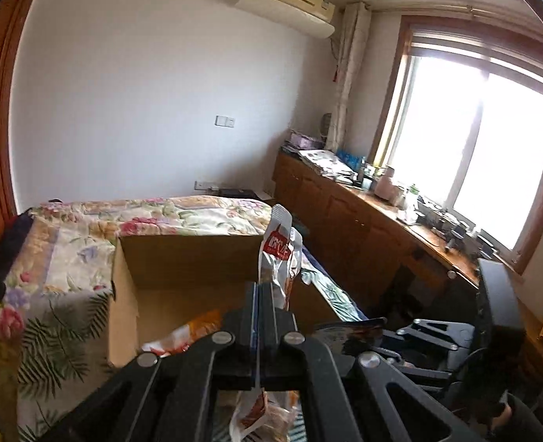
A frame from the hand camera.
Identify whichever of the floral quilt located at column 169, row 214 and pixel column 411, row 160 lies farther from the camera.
pixel column 411, row 160
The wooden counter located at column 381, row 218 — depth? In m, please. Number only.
1.36
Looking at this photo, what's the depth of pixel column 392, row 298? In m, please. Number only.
1.41
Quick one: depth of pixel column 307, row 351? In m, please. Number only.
0.07
